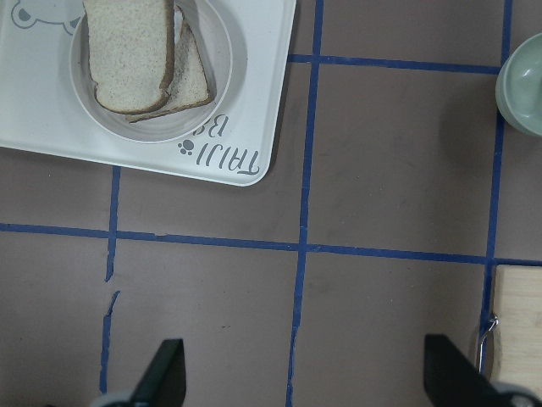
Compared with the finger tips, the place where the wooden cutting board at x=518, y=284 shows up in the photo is higher.
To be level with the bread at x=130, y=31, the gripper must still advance 32 cm.
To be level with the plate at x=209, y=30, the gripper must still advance 36 cm.
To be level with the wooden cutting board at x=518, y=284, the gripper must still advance 32 cm.
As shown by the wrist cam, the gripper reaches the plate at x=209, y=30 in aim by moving up.
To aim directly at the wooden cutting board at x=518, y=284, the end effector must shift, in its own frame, down.
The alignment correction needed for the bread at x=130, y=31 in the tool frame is 18 cm left and 23 cm up.
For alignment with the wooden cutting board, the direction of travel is right.
